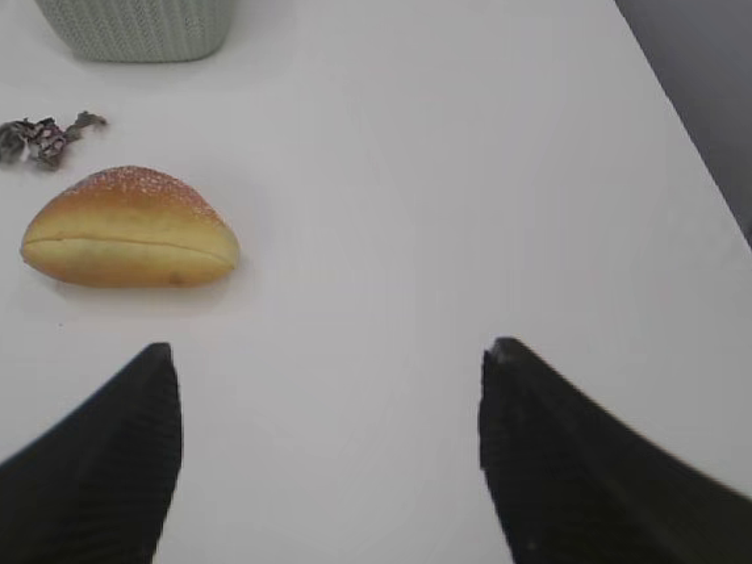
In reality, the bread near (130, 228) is 0.067 m wide.
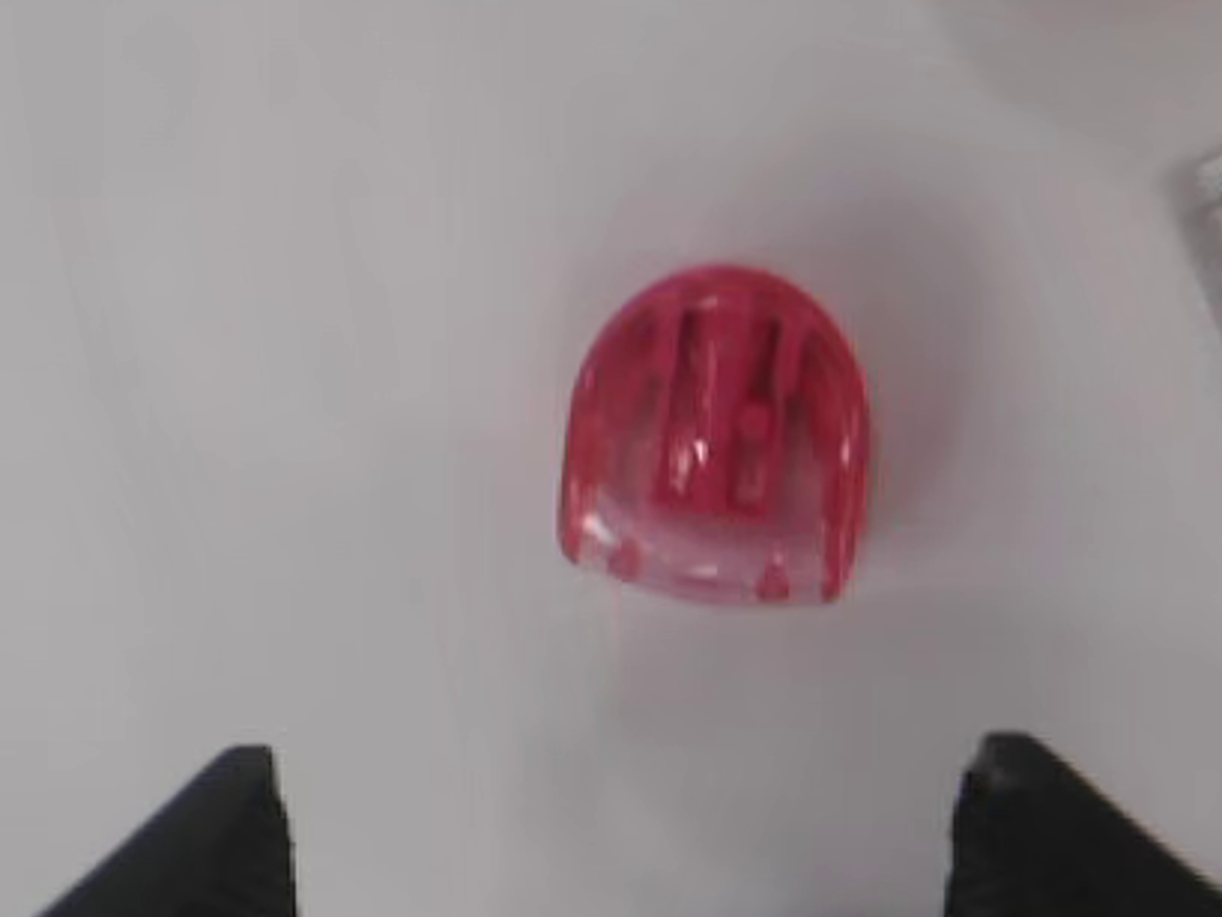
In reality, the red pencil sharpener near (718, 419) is 0.035 m wide.
